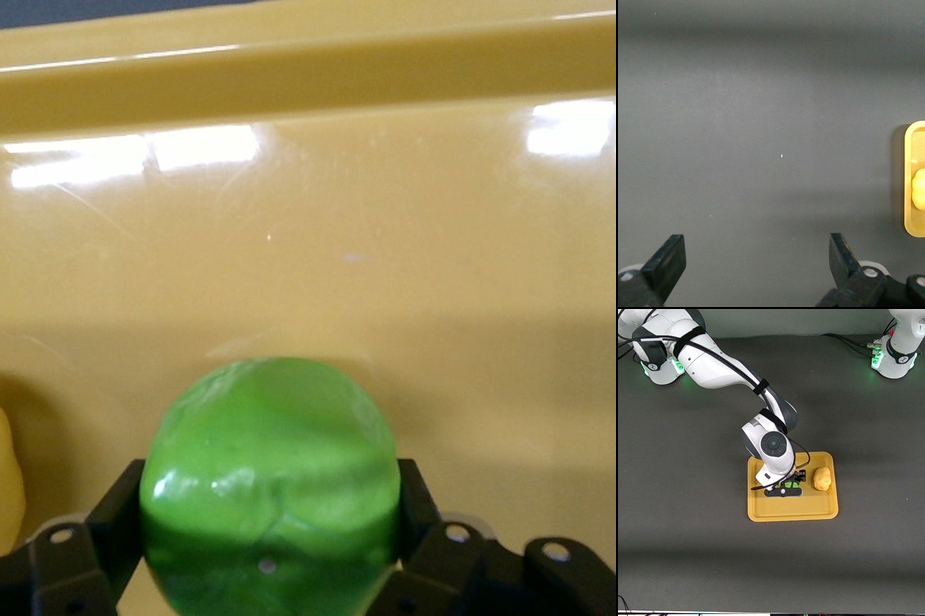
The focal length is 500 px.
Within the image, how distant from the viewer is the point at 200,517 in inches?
4.67

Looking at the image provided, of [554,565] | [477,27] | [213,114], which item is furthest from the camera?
[213,114]

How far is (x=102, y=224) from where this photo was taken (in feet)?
0.586

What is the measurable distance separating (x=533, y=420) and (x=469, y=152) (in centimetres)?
9.5

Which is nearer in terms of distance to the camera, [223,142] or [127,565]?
[127,565]

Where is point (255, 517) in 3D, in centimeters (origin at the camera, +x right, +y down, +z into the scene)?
(-1.3, 5.0, 11.7)

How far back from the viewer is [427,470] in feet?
0.593

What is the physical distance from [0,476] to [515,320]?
0.185 m

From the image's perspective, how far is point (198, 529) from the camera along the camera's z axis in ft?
0.389

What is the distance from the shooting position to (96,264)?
0.181 metres

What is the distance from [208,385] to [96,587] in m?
0.061

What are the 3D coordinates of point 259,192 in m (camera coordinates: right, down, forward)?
(-0.017, -0.040, 0.172)

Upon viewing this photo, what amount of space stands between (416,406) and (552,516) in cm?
6.3

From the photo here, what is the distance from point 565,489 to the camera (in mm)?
176

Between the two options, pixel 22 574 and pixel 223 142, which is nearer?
pixel 22 574

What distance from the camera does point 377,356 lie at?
177 millimetres

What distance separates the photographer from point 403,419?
17.9cm

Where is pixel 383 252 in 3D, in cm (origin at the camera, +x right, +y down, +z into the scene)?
(2.6, -1.9, 17.2)

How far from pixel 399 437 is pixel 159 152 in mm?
133

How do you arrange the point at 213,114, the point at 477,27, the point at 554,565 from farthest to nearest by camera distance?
the point at 213,114 → the point at 477,27 → the point at 554,565

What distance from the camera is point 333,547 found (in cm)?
11.8
